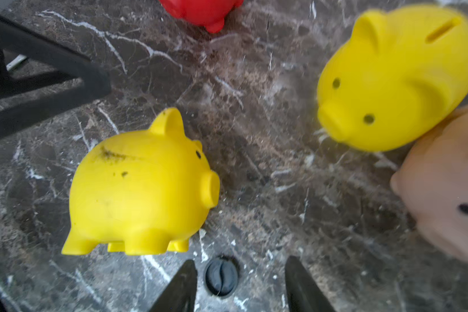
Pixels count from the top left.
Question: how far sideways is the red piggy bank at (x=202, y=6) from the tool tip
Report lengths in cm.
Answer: left: 4.7

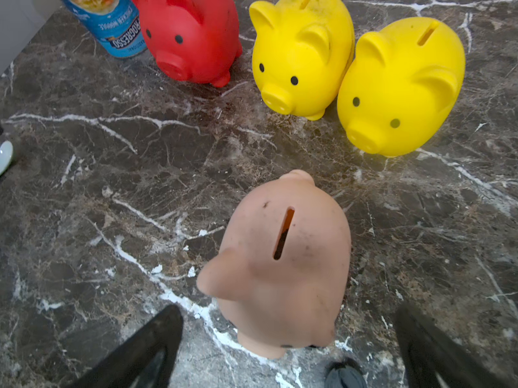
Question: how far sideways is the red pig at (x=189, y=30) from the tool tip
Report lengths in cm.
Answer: left: 10.4

